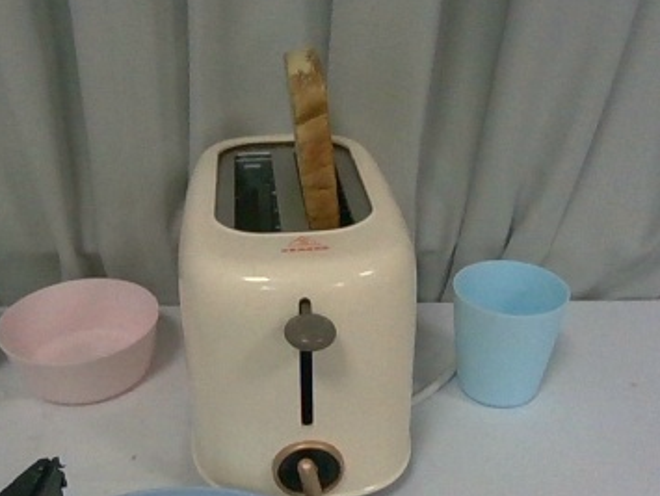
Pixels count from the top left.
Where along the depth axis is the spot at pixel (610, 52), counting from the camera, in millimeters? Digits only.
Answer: 517
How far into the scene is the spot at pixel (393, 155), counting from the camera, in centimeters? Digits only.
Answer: 54.0
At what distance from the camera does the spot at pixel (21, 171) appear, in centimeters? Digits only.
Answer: 55.0
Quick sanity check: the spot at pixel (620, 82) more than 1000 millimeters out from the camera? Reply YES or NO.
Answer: NO
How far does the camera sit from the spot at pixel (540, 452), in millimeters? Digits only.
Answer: 482
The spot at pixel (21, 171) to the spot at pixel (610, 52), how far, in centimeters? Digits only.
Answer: 42.8
